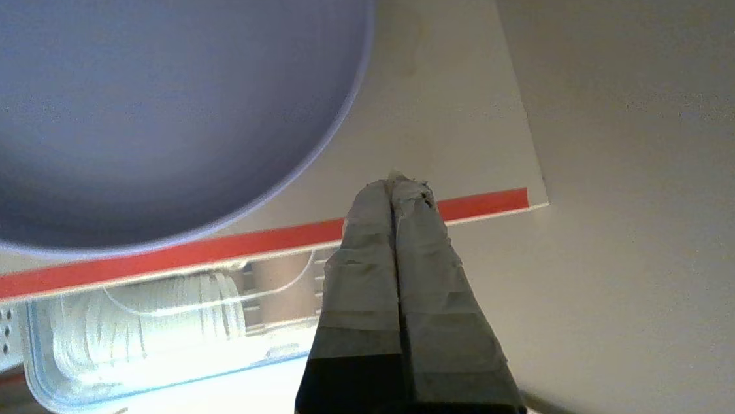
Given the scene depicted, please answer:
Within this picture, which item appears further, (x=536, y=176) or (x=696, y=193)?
(x=536, y=176)

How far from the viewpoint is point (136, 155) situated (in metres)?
0.169

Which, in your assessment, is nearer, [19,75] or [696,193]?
[696,193]

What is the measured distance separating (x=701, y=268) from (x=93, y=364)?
38.2 cm

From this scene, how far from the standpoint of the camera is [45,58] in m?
0.170

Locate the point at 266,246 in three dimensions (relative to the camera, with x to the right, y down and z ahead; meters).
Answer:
(-0.043, 0.017, 0.174)

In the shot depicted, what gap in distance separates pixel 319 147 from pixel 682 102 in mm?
115

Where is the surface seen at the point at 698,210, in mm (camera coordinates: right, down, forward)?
(98, 1, 125)

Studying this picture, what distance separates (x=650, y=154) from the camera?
0.451ft

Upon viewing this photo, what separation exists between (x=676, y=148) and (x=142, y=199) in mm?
186

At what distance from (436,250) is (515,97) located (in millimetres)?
138

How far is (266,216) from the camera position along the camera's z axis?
0.178 metres

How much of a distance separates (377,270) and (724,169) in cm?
10.2

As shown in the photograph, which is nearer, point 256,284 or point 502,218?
point 502,218

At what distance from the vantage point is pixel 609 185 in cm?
15.6

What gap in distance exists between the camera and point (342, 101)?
0.175m

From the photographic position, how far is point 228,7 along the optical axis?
192 mm

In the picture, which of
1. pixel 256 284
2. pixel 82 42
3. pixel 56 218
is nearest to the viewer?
pixel 56 218

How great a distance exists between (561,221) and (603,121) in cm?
4.8

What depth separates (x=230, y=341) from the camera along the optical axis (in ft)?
1.137

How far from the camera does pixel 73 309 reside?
1.064 feet

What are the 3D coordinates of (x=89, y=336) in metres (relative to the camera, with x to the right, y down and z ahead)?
(-0.221, 0.102, 0.321)

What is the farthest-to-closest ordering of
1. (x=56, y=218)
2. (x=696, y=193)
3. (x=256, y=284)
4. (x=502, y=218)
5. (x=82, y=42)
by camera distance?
(x=256, y=284) → (x=502, y=218) → (x=82, y=42) → (x=56, y=218) → (x=696, y=193)
